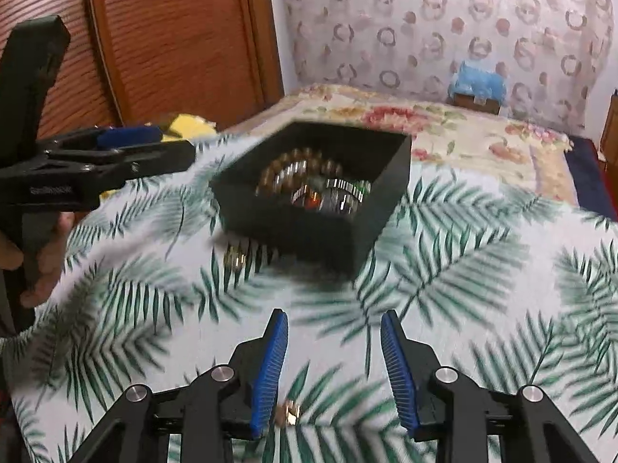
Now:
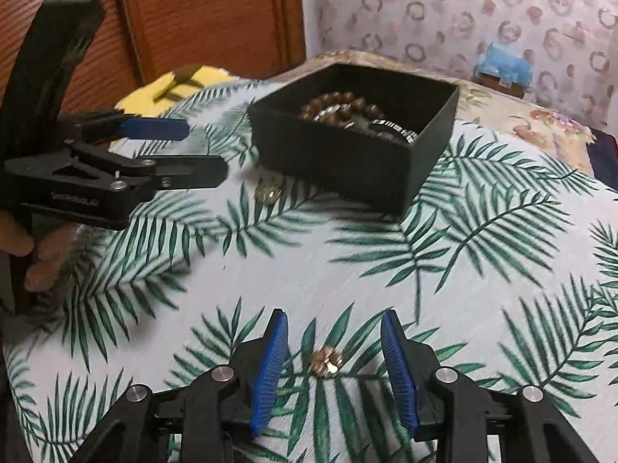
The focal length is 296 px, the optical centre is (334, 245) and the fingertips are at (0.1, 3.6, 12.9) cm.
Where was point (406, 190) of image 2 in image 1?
[354, 254]
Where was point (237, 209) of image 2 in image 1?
[208, 276]
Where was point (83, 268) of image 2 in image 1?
[79, 331]
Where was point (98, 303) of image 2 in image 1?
[95, 363]
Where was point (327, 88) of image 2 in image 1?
[287, 147]
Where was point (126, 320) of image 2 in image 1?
[121, 378]
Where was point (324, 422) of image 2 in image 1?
out of view
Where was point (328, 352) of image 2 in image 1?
[289, 405]
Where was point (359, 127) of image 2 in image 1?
[315, 188]
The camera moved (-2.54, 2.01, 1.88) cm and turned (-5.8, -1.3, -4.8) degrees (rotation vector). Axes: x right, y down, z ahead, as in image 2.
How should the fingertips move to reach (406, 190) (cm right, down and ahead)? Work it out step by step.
In image 1: (354, 254)
Lens distortion: small
Without the rotation = (354, 254) rotated by (5.8, 1.3, 4.8) degrees = (361, 226)
Parallax in x = 361 - 406 = -45 px
Pixels from centre = 361 - 334 = 27 px
Depth = (focal length * move right - pixels from centre * move ahead) / parallax = (296 * (-2.54) - 27 * 1.88) / (-45) = (-751.84 - 50.76) / (-45) = -802.6 / (-45) = 17.8 cm
Right of the camera ~ 4.5 cm
Down from the camera ~ -3.4 cm
From the fingertips = (right, down, depth) - fingertips = (4.5, -3.4, 17.8) - (0.1, 3.6, 12.9) = (4.4, -7.0, 4.9) cm
Would the fingertips close on that exact spot? no
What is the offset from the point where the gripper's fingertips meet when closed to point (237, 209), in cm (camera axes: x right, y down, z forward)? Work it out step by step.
In image 1: (208, 276)
Lens distortion: too large to triangulate
Estimated depth ~ 20.4 cm
Right of the camera ~ -7.0 cm
Down from the camera ~ -2.6 cm
From the fingertips = (right, down, depth) - fingertips = (-7.0, -2.6, 20.4) - (0.1, 3.6, 12.9) = (-7.1, -6.2, 7.5) cm
Would the fingertips close on that exact spot? no
